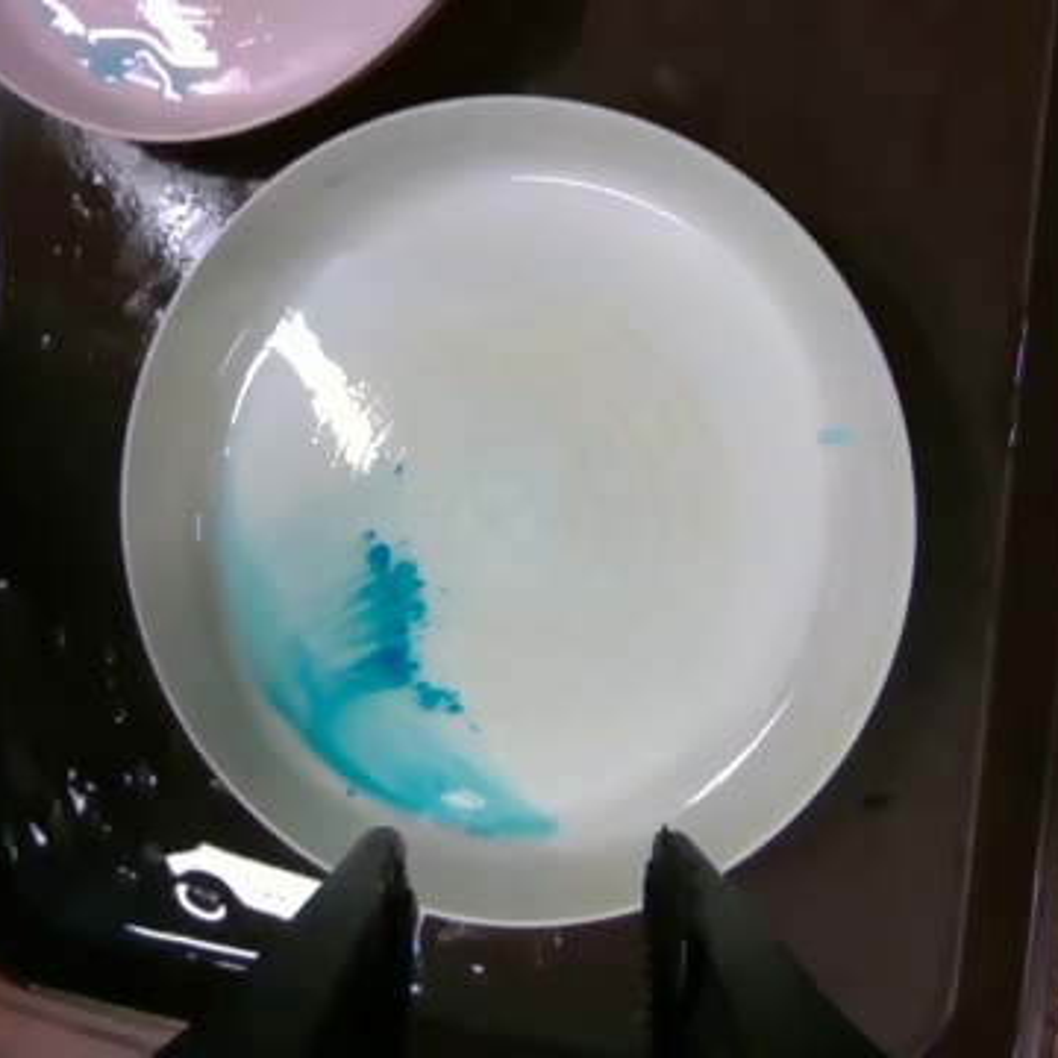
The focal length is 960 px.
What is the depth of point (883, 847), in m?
0.215
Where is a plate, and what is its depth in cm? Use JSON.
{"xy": [518, 468], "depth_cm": 22.9}
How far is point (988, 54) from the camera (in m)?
0.197
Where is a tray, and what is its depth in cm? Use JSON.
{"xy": [924, 119], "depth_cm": 20.2}
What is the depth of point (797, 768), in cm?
20.9
